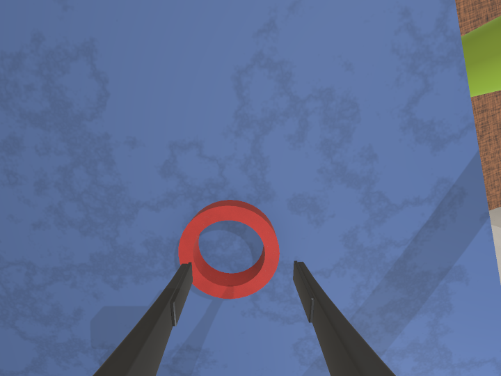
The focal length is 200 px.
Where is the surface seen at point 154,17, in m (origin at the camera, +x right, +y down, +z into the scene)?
(-0.091, -0.162, 0.192)

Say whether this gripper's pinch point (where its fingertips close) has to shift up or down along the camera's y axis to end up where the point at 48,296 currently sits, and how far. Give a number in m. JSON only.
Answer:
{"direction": "down", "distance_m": 0.083}

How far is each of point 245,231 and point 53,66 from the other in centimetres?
25.7

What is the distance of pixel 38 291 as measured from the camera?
246 millimetres

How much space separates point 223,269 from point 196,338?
0.105 m

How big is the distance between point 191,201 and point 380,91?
0.230 m

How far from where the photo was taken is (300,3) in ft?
0.625

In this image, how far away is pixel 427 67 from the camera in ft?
0.662

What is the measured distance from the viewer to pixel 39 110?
207 millimetres

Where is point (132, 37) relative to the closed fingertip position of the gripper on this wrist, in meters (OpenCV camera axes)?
(-0.110, -0.195, 0.074)

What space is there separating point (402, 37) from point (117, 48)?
27.8 cm

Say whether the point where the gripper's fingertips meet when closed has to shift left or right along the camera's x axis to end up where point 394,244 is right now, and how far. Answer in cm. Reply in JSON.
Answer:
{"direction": "right", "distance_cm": 17.5}

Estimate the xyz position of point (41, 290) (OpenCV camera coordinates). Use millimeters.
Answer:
(-254, 124, 246)

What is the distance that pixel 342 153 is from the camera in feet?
0.713

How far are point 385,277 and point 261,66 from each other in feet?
0.917

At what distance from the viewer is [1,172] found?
0.218m

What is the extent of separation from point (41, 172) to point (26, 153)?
0.023 m

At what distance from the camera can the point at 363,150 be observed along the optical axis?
0.712 feet

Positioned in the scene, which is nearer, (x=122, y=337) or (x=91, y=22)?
(x=91, y=22)

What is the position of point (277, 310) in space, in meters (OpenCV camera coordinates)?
(0.034, 0.154, 0.253)

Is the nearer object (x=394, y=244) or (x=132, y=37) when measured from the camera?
(x=132, y=37)

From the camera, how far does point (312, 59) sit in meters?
0.200

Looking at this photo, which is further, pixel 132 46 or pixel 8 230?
pixel 8 230

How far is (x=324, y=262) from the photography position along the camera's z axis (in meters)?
0.241

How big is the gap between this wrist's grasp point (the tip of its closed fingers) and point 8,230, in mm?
295
